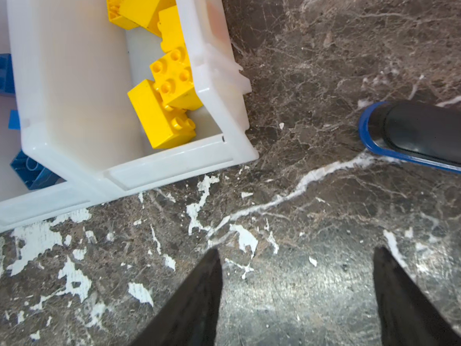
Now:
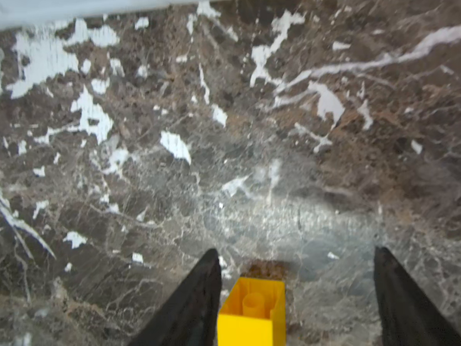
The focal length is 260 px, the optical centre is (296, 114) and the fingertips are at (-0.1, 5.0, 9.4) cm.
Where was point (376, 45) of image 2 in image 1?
[270, 190]
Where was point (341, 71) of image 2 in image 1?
[250, 213]
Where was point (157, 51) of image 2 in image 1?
[119, 220]
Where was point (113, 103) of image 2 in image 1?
[90, 266]
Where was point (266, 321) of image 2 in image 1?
out of view
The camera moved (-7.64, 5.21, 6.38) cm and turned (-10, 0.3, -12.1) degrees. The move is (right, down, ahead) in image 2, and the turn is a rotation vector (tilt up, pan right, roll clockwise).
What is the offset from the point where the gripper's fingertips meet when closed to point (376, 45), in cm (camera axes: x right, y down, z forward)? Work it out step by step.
Match in image 1: (270, 190)
Lens distortion: small
With the camera's turn undone = (270, 190) rotated by (10, -0.3, 12.1) degrees = (259, 136)
Shift in x = 259 - 376 = -117 px
Pixels from centre = 259 - 296 = -37 px
Depth = (focal length * move right - pixels from centre * move ahead) / shift = (260 * (-7.64) - (-37) * 6.38) / (-117) = (-1986.4 - (-236.06)) / (-117) = -1750.34 / (-117) = 15.0 cm
Right of the camera: about 4.7 cm
Down from the camera: about -3.7 cm
Offset = (right, down, depth) - fingertips = (4.7, -3.7, 15.0) - (-0.1, 5.0, 9.4) = (4.8, -8.7, 5.6) cm
Is that point where the fingertips would close? no
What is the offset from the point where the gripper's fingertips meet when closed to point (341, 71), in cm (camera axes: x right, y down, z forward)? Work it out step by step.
Match in image 1: (250, 213)
Lens distortion: small
With the camera's turn undone = (250, 213) rotated by (10, -0.3, 12.1) degrees = (236, 153)
Shift in x = 236 - 341 = -105 px
Pixels from centre = 236 - 296 = -60 px
Depth = (focal length * move right - pixels from centre * move ahead) / shift = (260 * (-7.64) - (-60) * 6.38) / (-105) = (-1986.4 - (-382.8)) / (-105) = -1603.6 / (-105) = 15.3 cm
Right of the camera = (x - centre x) * depth / focal length = (341 - 296) * 15.3 / 260 = 2.6 cm
Down from the camera = (y - centre y) * depth / focal length = (71 - 114) * 15.3 / 260 = -2.5 cm
Offset = (right, down, depth) - fingertips = (2.6, -2.5, 15.3) - (-0.1, 5.0, 9.4) = (2.7, -7.5, 5.9) cm
Is that point where the fingertips would close? no
